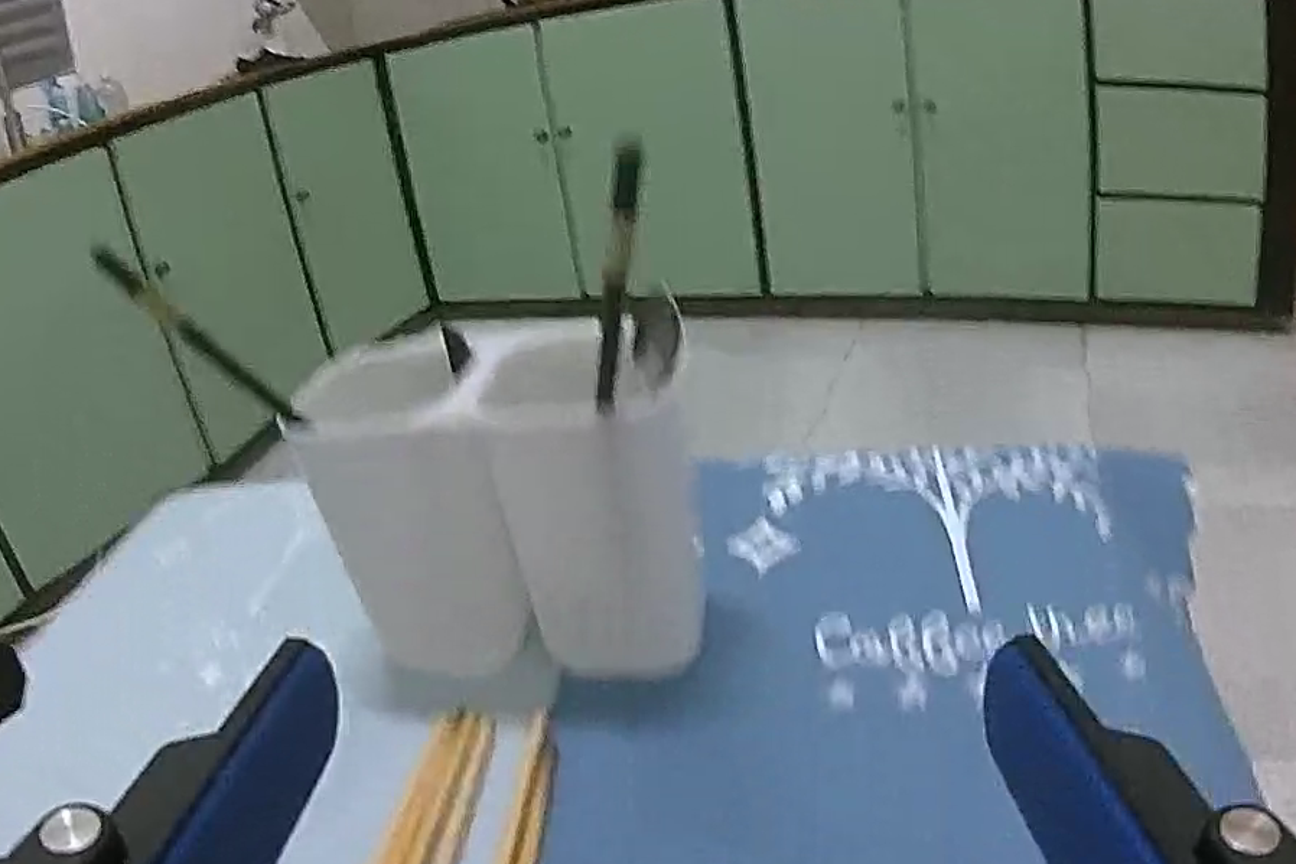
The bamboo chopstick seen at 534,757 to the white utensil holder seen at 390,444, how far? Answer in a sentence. The vector from the bamboo chopstick seen at 534,757 to the white utensil holder seen at 390,444 has a length of 12.4 cm.
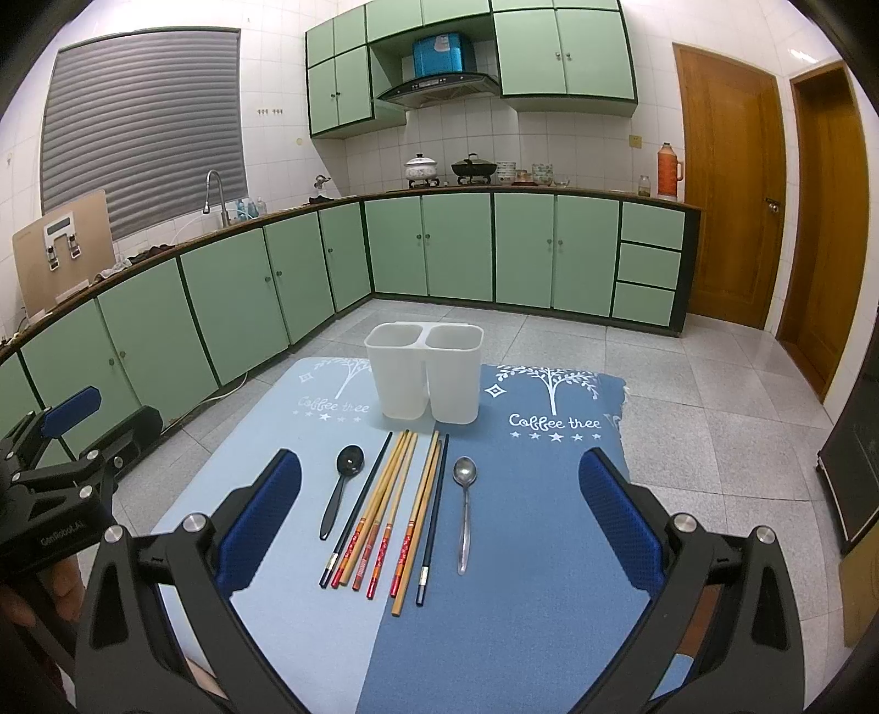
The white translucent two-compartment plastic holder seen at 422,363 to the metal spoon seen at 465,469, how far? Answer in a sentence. The vector from the white translucent two-compartment plastic holder seen at 422,363 to the metal spoon seen at 465,469 has a length of 14.5 cm.
